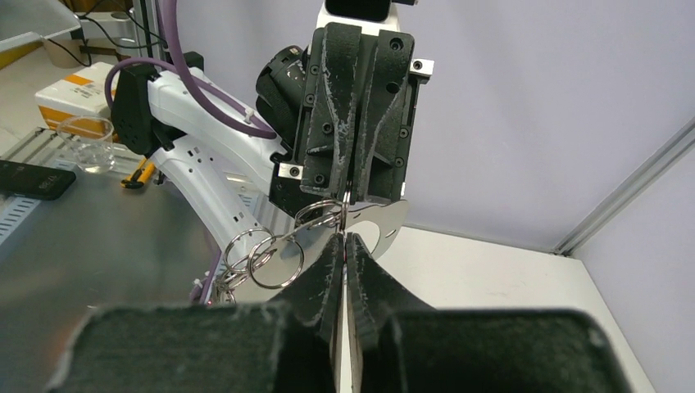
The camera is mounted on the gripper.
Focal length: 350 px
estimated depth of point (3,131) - 1721 mm
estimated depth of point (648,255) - 742 mm
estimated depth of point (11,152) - 707 mm
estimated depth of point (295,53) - 298 mm
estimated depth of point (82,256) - 589 mm
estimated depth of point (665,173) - 733 mm
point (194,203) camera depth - 469 mm
